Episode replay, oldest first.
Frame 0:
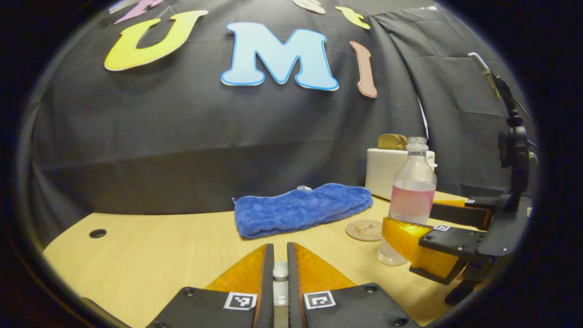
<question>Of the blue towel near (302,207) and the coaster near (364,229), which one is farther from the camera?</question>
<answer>the blue towel</answer>
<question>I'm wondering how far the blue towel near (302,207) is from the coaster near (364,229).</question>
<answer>approx. 15.8 cm</answer>
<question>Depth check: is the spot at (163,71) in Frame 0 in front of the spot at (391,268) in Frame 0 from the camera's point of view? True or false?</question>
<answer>false</answer>
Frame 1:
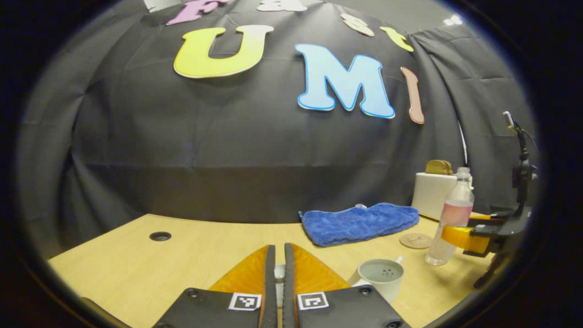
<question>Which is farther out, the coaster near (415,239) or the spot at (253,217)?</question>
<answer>the spot at (253,217)</answer>
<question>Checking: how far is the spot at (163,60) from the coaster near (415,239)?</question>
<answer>approx. 97.1 cm</answer>
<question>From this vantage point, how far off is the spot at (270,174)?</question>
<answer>approx. 47.9 cm</answer>
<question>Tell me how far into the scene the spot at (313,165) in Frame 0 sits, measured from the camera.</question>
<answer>approx. 52.6 cm</answer>
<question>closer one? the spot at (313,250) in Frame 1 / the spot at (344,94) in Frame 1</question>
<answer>the spot at (313,250) in Frame 1</answer>
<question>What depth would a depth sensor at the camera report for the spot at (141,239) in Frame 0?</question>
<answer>approx. 22.6 cm</answer>
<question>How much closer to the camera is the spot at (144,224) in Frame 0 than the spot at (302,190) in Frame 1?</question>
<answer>20.6 cm</answer>
